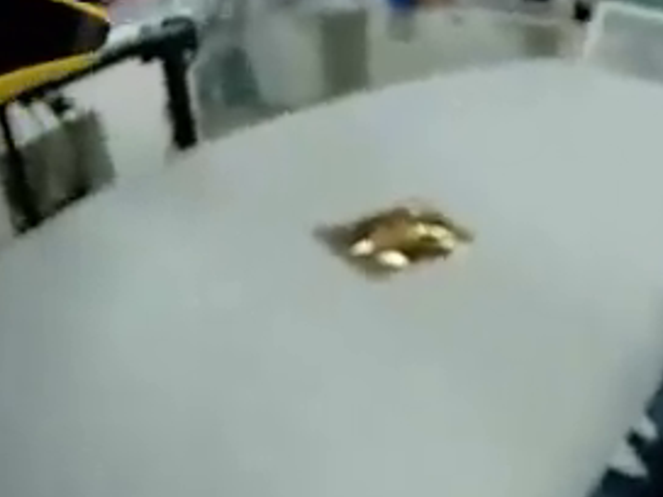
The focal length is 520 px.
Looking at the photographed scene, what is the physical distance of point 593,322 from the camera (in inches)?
7.76

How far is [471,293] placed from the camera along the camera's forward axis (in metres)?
0.22

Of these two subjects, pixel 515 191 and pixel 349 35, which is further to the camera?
pixel 349 35

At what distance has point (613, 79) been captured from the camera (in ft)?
2.46

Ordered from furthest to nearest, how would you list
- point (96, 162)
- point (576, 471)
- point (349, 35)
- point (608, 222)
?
point (349, 35), point (96, 162), point (608, 222), point (576, 471)

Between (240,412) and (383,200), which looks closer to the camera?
(240,412)

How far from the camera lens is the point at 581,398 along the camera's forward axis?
16.0cm

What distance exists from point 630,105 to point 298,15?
10.001 feet

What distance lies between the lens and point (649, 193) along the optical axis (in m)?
0.32

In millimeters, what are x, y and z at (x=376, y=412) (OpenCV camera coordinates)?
(15, 55, 167)

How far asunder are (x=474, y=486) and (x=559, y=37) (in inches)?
99.87

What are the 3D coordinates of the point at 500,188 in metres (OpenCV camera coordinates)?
(0.107, -0.042, 0.325)

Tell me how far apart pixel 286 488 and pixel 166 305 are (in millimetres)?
130

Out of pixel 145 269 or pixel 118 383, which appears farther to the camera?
pixel 145 269

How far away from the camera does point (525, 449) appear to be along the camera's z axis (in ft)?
0.47

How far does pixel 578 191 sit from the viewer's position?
0.32 meters

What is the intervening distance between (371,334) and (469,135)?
0.936ft

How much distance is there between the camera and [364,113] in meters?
0.53

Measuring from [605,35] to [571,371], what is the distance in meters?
1.55

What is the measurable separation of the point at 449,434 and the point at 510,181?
0.23m

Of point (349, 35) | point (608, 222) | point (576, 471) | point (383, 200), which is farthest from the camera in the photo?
point (349, 35)

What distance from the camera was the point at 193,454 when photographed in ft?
0.53

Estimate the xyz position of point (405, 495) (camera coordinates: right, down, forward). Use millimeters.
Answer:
(20, 71, 136)
